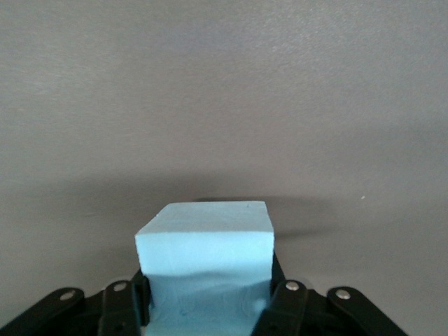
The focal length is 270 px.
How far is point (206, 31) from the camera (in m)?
0.168
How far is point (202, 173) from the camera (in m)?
0.188
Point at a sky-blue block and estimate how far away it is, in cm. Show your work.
Pixel: (206, 252)
Edge pixels: (141, 268), (271, 268)
Apparent span = 271 − 141 = 130 px
Real span ≈ 6.0 cm
Depth = focal length × real span ÷ apparent span = 270 × 6.0 ÷ 130 = 12.5 cm
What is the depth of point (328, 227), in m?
0.197
